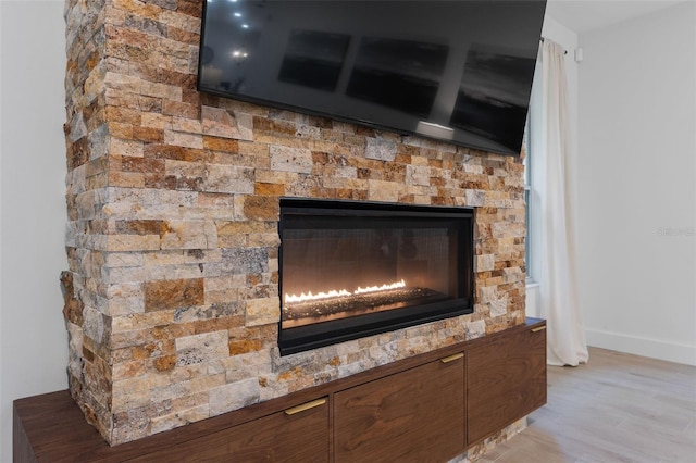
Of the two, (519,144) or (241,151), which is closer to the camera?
(241,151)

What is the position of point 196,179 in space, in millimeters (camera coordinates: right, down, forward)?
(-420, -143, 1262)

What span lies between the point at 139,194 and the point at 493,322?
1.78 m

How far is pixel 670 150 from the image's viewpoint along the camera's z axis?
11.9 feet

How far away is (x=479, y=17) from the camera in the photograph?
6.36 feet

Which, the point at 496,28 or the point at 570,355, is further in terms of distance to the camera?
the point at 570,355

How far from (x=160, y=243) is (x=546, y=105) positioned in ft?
10.8

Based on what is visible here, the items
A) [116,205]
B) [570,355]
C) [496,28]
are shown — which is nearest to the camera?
[116,205]

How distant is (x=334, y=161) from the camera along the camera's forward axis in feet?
5.25

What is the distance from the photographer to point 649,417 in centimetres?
253

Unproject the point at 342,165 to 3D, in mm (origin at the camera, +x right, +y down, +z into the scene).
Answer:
(-21, -235, 1623)

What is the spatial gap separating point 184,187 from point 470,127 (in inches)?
53.3

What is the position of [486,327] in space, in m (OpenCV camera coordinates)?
(0.69, 0.48, 2.25)

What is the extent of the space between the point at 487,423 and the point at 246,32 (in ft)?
6.40

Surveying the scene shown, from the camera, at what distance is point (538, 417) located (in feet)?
8.42

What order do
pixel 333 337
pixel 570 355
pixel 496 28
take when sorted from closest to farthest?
pixel 333 337 < pixel 496 28 < pixel 570 355

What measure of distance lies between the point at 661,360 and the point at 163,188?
4.00 m

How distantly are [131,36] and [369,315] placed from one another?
122cm

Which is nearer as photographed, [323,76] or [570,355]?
[323,76]

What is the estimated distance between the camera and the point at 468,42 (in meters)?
1.94

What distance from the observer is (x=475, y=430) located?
2.09 meters

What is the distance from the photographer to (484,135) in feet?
7.08

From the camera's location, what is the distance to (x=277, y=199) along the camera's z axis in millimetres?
1432
